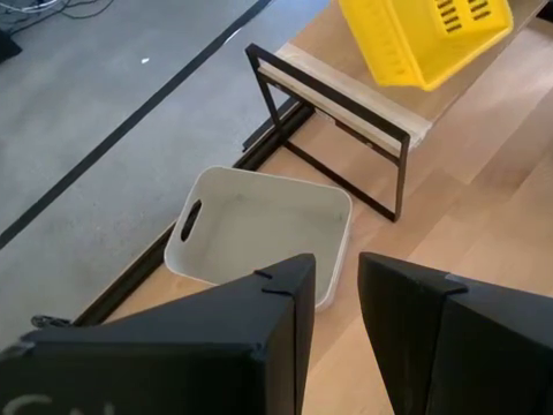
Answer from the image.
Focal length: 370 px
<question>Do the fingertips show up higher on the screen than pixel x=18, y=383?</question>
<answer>yes</answer>
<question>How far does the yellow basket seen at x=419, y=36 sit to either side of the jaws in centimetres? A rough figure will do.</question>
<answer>right 11 centimeters</answer>
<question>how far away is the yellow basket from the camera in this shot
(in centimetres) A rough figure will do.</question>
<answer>36 centimeters</answer>
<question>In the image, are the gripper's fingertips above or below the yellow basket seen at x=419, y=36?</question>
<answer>below</answer>
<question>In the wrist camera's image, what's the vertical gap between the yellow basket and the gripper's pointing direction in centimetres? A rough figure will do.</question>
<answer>up 9 centimeters</answer>
